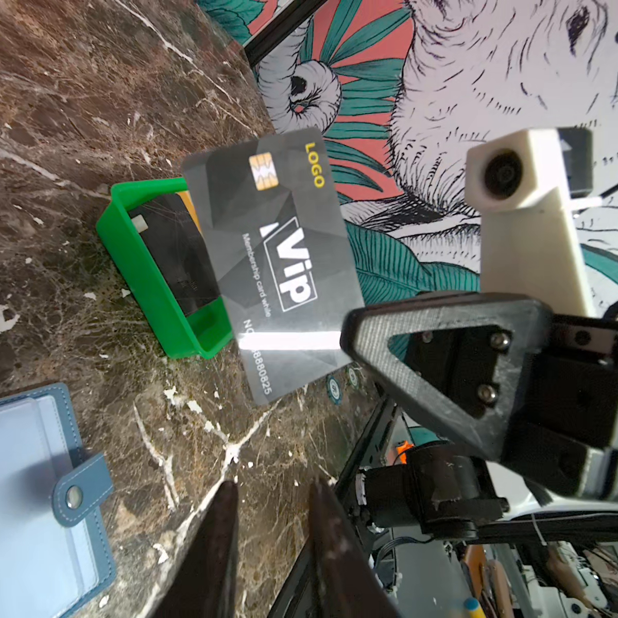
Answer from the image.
- How far left or right, up or down, and forward or back must the fingertips move to reach the black VIP card at (x=278, y=256)?
- right 0.5 centimetres / up 4.3 centimetres / forward 5.9 centimetres
